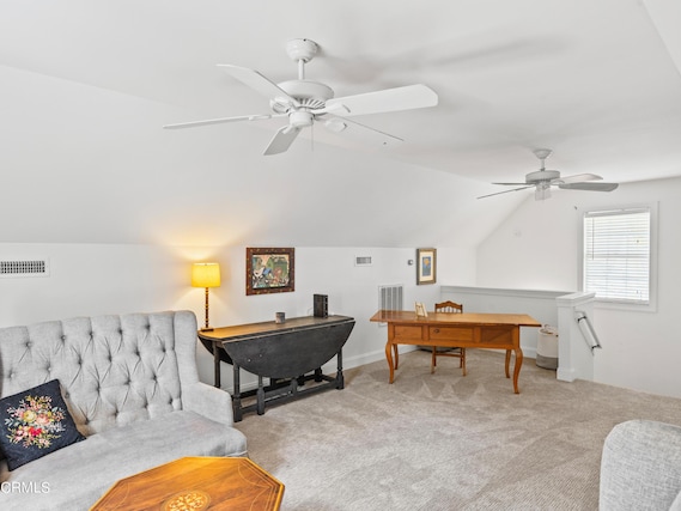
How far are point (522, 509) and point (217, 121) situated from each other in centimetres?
252

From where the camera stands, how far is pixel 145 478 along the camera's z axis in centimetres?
180

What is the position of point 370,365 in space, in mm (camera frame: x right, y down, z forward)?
(358, 1330, 5332)

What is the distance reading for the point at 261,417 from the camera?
363cm

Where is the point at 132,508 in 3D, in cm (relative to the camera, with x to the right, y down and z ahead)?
(-76, 92, 158)

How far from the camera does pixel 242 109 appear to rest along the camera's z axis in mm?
2796

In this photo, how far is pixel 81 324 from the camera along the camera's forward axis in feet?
8.79

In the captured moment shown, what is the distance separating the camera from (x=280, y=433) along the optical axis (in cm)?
329

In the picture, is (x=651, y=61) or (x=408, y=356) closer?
(x=651, y=61)

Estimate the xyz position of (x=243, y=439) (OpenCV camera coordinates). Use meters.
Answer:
(-0.55, 1.04, 2.46)

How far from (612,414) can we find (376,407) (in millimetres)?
1955

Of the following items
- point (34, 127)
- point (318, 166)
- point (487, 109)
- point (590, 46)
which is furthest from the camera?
point (318, 166)

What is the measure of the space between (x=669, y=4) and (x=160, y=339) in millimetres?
3033

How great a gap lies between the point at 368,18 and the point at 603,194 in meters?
5.56

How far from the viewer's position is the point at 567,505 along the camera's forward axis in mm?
2419

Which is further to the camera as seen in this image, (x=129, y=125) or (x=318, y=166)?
(x=318, y=166)

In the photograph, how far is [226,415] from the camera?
2.60 metres

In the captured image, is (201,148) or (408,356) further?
(408,356)

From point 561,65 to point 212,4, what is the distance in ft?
5.54

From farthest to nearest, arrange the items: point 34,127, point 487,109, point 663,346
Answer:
point 663,346 > point 487,109 > point 34,127

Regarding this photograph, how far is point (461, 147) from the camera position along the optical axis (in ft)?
12.9

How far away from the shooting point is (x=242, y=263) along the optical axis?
4247 millimetres

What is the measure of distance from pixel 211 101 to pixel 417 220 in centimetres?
348
